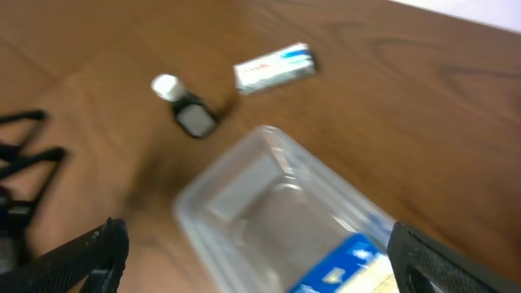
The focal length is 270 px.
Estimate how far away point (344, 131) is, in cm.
35.8
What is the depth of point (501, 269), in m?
0.235
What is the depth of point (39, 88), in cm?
73.8
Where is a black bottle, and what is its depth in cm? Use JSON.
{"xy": [196, 119], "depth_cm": 40.2}
